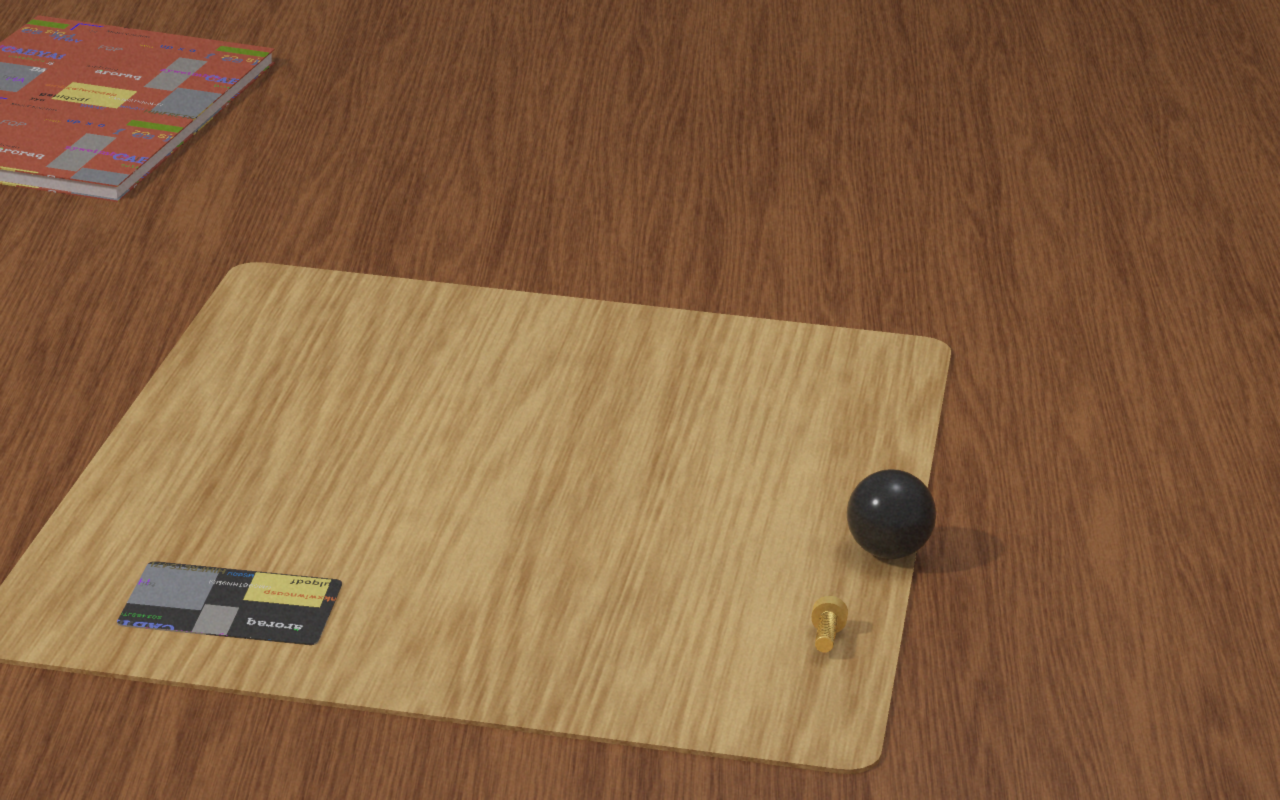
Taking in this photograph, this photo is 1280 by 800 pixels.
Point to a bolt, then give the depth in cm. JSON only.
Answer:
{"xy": [828, 621], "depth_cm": 124.2}

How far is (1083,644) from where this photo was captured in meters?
1.261

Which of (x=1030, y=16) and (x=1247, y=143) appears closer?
(x=1247, y=143)

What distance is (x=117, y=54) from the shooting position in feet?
5.955

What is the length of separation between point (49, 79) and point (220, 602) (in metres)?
0.614

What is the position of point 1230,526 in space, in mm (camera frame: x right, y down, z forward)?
(273, 58, 1360)

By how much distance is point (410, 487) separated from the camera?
1.354 meters

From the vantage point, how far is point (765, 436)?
141.5cm

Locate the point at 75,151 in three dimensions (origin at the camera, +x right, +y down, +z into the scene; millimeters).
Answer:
(-321, -141, 1674)

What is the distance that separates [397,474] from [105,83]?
1.668 feet

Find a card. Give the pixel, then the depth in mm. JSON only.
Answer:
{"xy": [231, 603], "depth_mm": 1254}

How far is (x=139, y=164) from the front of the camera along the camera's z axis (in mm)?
1661

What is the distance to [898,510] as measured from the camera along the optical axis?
50.82 inches

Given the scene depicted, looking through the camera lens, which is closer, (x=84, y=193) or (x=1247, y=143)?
(x=84, y=193)

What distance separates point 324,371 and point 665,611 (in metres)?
0.274

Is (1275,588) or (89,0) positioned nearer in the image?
(1275,588)

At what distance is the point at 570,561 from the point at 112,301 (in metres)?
0.350

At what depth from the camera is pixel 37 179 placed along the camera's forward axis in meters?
1.647

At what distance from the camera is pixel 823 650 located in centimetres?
123.4
